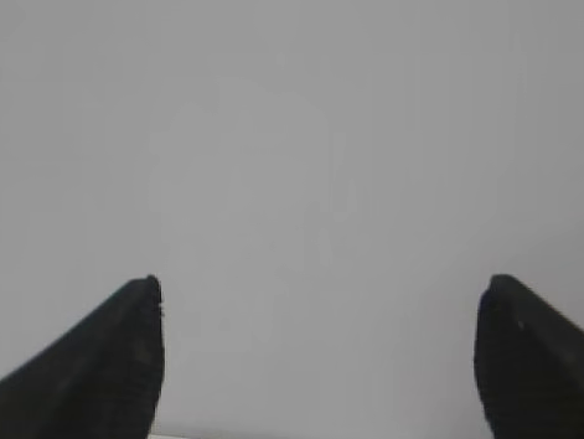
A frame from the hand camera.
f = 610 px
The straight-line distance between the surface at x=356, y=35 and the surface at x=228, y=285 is 309 millimetres.
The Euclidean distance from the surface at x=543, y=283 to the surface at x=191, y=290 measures 390 millimetres.
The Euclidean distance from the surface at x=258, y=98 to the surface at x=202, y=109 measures 55 millimetres.
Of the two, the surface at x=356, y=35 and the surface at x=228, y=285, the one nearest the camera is the surface at x=356, y=35.
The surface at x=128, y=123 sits 596 millimetres from the camera.
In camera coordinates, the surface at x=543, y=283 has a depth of 669 millimetres.
